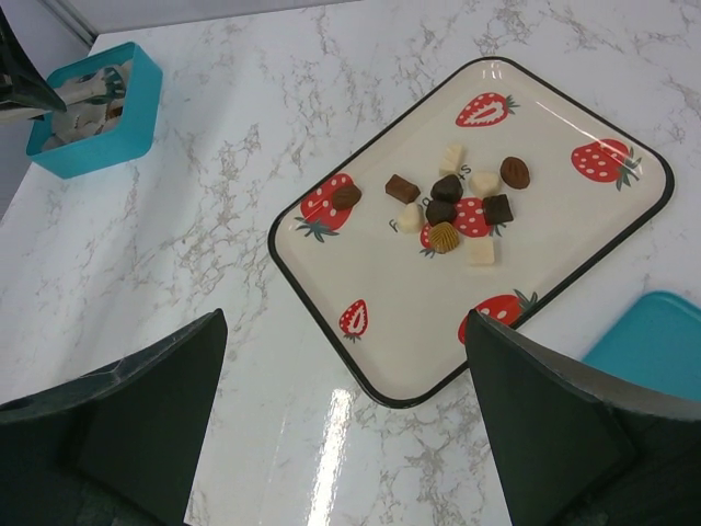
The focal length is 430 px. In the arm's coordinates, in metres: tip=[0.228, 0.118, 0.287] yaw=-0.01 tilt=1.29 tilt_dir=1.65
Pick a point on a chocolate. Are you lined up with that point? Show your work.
Chocolate: at (398, 186)
Spot straight below the gripper: (439, 401)
Gap right in the image ≈ -0.022 m
Gap up in the image ≈ 0.226 m
Image right, in the arm's axes = (cos(yaw), sin(yaw)) = (cos(-0.01), sin(-0.01)) = (1.000, -0.010)
Image up, in the arm's axes = (-sin(yaw), cos(yaw)) = (0.010, 1.000)
Move = gap right × image right + gap up × image up = -0.022 × (1.000, -0.010) + 0.226 × (0.010, 1.000) = (-0.020, 0.226) m
New position = tip + move = (0.228, 0.118) + (-0.020, 0.226) = (0.208, 0.344) m
Distance to move = √((-0.020)² + 0.226²) = 0.227 m
Lined up (within 0.02 m)? 0.227 ≥ 0.02, so no
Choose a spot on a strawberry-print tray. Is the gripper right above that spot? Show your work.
Strawberry-print tray: at (390, 300)
Spot straight below the gripper: (439, 401)
Gap right in the image ≈ -0.040 m
Gap up in the image ≈ 0.101 m
Image right, in the arm's axes = (cos(yaw), sin(yaw)) = (cos(-0.01), sin(-0.01)) = (1.000, -0.010)
Image up, in the arm's axes = (-sin(yaw), cos(yaw)) = (0.010, 1.000)
Move = gap right × image right + gap up × image up = -0.040 × (1.000, -0.010) + 0.101 × (0.010, 1.000) = (-0.039, 0.101) m
New position = tip + move = (0.228, 0.118) + (-0.039, 0.101) = (0.189, 0.219) m
Distance to move = √((-0.039)² + 0.101²) = 0.108 m
Lined up (within 0.02 m)? 0.108 ≥ 0.02, so no
